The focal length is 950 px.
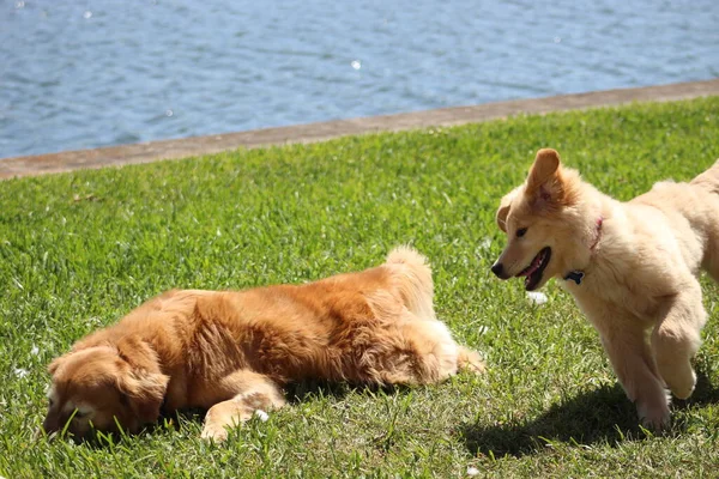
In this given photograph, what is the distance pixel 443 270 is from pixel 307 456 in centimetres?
246

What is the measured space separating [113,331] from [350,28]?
1711 cm

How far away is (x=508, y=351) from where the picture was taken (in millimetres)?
5273

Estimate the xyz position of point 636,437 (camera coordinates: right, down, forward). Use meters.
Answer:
(1.22, 0.87, 4.20)

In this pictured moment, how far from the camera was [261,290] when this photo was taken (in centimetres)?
511

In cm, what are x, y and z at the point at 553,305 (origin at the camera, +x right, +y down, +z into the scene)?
(120, 41, 591)

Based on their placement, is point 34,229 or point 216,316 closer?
point 216,316

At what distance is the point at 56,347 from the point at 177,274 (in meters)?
1.20

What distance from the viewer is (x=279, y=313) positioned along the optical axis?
16.2ft

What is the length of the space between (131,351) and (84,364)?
0.77 feet

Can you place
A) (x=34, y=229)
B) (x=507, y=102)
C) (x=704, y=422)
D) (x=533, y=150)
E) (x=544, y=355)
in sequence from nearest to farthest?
(x=704, y=422) → (x=544, y=355) → (x=34, y=229) → (x=533, y=150) → (x=507, y=102)

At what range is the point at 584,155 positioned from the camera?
9.06 m

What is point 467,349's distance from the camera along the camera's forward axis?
528 centimetres

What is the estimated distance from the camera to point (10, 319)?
5.83 metres

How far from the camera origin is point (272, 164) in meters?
9.27

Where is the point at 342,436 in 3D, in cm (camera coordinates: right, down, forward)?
(-8, 91, 442)

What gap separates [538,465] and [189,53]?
16374 millimetres

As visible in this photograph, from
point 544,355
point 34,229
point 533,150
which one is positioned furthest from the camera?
point 533,150

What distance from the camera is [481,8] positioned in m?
22.9

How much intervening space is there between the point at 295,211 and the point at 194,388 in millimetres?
3232

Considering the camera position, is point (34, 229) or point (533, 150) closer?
point (34, 229)

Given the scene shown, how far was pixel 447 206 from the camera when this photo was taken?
7.78 meters

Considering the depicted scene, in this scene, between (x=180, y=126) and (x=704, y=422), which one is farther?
(x=180, y=126)
